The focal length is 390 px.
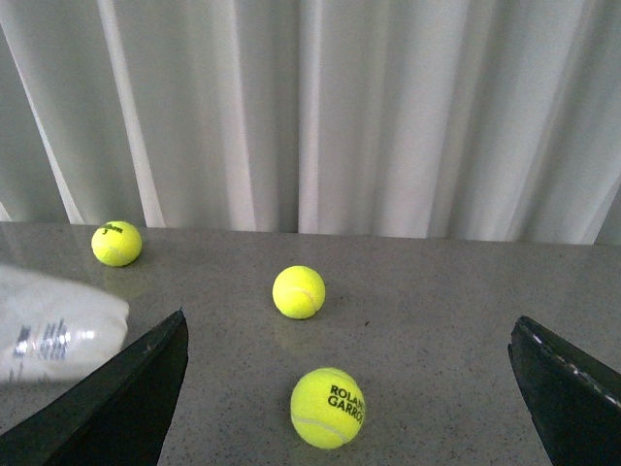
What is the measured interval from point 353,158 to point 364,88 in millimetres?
114

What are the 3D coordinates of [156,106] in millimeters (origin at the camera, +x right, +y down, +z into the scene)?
(-239, -204, 595)

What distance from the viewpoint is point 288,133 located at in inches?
25.55

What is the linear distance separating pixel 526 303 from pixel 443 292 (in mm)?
116

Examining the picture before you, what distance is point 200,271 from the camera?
59.6 centimetres

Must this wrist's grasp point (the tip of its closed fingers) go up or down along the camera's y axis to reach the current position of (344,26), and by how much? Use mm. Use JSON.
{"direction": "up", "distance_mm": 316}

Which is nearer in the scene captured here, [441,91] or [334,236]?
[441,91]

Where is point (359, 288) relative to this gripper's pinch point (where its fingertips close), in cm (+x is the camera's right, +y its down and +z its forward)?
(6.4, 5.3, 46.9)

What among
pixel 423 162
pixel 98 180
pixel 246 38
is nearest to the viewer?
pixel 246 38

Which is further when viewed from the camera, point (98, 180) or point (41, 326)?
point (98, 180)

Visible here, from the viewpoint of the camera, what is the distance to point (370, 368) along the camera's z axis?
1.439 ft

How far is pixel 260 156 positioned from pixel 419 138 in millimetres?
258

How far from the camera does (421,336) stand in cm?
48.6

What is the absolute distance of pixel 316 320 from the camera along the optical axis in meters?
0.51

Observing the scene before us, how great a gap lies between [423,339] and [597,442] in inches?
16.87

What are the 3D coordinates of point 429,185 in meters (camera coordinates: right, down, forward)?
(0.201, -0.088, 0.656)

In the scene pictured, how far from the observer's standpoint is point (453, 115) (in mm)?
608

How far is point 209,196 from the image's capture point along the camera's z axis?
71.4 centimetres

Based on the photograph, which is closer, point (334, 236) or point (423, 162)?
point (423, 162)

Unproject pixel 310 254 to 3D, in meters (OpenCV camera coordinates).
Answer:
(-0.002, 0.029, 0.648)

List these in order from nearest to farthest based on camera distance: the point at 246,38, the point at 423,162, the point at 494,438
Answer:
the point at 494,438 < the point at 246,38 < the point at 423,162

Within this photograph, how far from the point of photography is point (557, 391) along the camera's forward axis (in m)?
0.08

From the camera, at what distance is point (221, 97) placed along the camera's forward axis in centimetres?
59.6

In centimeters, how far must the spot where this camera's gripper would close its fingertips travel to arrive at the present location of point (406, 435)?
32.5

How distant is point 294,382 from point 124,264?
344 mm

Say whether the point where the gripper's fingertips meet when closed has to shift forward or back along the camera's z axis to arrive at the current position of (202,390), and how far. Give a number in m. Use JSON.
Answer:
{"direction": "forward", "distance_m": 0.304}

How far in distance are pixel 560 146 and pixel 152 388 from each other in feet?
2.46
